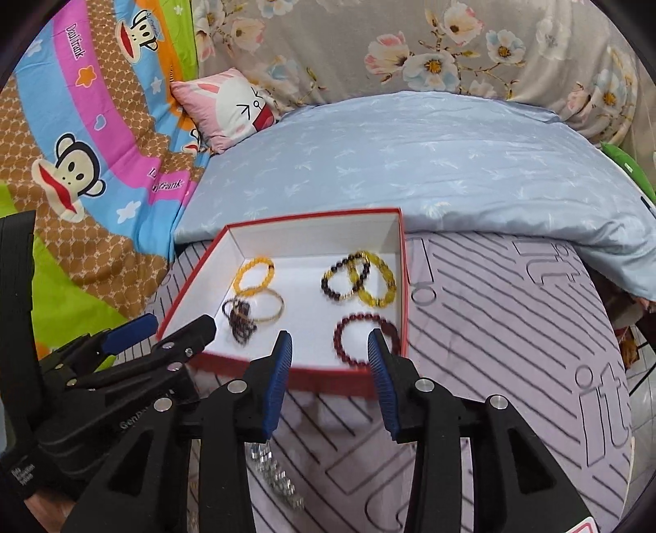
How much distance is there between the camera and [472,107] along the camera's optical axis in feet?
2.105

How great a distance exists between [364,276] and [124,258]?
44.5cm

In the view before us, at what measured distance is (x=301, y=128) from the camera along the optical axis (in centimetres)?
71.4

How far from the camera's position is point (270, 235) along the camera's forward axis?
1.059 ft

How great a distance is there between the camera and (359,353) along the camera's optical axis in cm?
22.6

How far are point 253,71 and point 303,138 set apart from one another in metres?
0.566

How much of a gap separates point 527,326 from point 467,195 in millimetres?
198

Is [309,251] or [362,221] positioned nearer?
[362,221]

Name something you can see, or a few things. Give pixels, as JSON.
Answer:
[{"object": "dark red bead bracelet", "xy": [363, 338]}]

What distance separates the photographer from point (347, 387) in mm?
178

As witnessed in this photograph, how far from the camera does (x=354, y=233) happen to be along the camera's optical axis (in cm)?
29.7

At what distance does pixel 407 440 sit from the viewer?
6.4 cm

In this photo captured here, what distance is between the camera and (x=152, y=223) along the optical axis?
42.6 cm

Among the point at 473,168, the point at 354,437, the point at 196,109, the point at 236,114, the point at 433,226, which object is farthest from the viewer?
the point at 236,114

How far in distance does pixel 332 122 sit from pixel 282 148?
22.8 cm

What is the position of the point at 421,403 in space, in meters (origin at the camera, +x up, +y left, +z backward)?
(-0.041, -0.029, -0.070)

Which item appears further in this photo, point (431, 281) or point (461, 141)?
point (461, 141)

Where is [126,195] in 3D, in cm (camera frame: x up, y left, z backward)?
(18.5, 46.7, -42.3)
